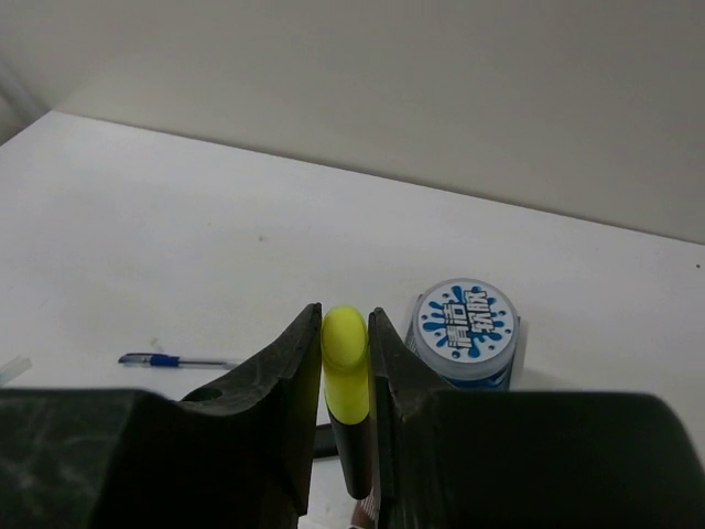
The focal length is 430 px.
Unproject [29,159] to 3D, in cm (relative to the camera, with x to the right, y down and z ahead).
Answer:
(-54.9, -16.8, 70.4)

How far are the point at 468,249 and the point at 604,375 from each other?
0.180 metres

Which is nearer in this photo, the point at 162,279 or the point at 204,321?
the point at 204,321

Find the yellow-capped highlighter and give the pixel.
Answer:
(345, 359)

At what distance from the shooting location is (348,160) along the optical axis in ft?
1.877

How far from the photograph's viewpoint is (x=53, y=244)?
22.35 inches

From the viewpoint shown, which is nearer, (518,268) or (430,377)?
(430,377)

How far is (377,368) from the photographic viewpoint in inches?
3.64

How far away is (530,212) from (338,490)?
48.9 centimetres

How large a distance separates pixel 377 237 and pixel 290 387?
430 mm

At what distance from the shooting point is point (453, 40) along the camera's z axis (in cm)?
39.1

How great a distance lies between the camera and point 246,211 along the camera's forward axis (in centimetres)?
56.1

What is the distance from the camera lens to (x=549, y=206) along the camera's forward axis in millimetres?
492

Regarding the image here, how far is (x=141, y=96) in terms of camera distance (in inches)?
25.64

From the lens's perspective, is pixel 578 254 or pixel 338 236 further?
pixel 338 236

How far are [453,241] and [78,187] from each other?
21.73 inches

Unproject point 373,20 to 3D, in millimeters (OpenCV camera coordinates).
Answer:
(11, -229, 408)

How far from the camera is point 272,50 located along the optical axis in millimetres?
484
